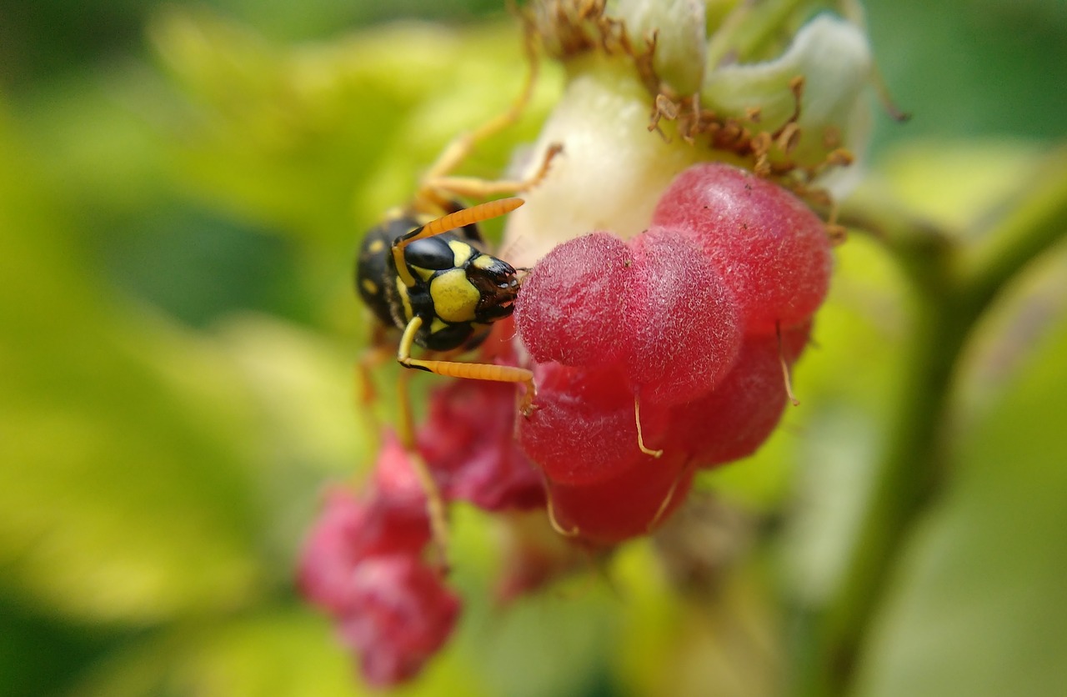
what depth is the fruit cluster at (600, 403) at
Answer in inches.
1.6 inches from the camera.

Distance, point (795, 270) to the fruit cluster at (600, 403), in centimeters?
approx 0.6 centimeters

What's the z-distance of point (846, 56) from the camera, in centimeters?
Approximately 4.3 centimeters.

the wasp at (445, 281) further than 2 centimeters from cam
yes

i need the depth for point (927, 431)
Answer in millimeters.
54 millimeters.

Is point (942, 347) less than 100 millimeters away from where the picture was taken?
yes

